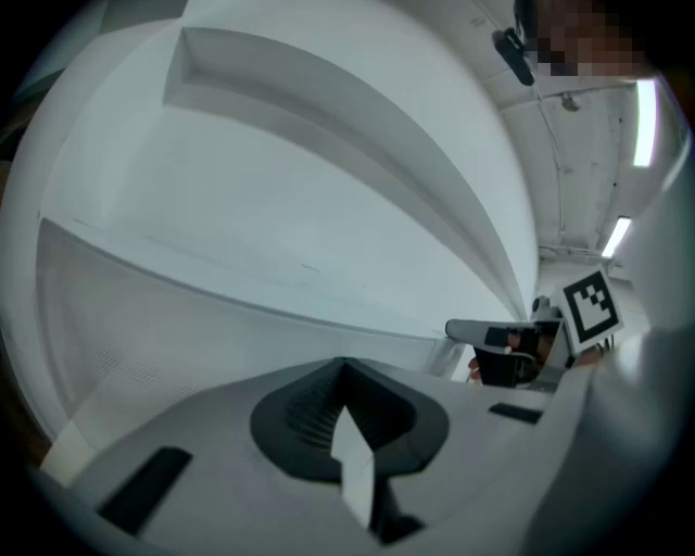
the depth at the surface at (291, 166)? 34.9 centimeters
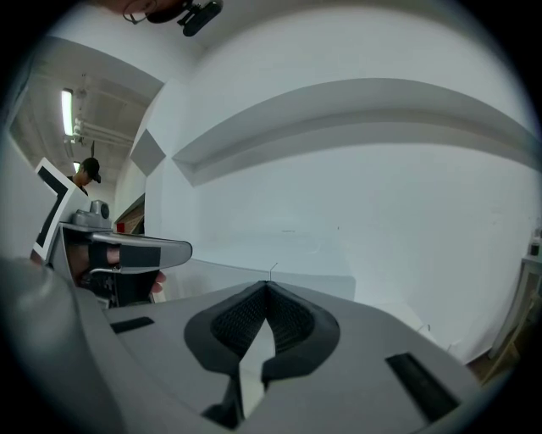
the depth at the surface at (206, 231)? 64.6 centimeters
